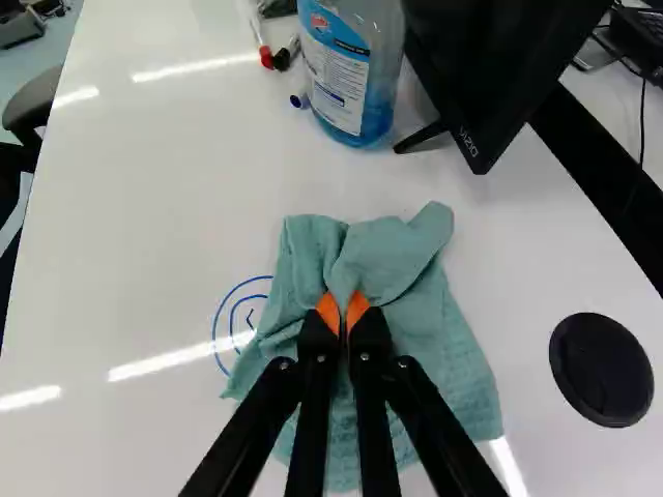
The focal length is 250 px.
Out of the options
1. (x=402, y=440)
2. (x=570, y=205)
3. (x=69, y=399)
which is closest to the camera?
(x=402, y=440)

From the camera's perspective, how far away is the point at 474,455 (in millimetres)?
84

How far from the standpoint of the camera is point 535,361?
0.660 feet

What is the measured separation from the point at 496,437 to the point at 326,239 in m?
0.197

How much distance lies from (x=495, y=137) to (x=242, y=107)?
0.968 ft

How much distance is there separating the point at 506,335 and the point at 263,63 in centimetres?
43.9

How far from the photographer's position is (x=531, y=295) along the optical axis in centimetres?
22.2

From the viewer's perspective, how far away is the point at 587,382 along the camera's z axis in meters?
0.192

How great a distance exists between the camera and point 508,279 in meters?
0.228

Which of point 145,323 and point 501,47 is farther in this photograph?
point 145,323

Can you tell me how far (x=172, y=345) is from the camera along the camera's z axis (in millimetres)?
209

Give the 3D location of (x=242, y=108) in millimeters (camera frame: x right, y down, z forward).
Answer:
(-126, -194, 316)

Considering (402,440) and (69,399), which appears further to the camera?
(69,399)

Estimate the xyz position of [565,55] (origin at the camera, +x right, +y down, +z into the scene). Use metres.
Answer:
(0.128, -0.116, 0.135)

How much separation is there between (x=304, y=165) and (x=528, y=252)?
0.817ft

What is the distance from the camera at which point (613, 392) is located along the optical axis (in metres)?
0.188

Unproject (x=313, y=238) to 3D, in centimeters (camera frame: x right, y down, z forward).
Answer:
(-2.5, -1.8, 22.7)

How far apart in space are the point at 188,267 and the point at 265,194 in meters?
0.106

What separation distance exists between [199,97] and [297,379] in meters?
0.378

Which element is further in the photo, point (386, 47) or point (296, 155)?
point (296, 155)

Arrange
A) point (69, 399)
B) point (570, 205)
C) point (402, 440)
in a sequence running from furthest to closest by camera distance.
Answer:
point (570, 205), point (69, 399), point (402, 440)

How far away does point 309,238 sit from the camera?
0.226 meters

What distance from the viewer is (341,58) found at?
0.209 metres
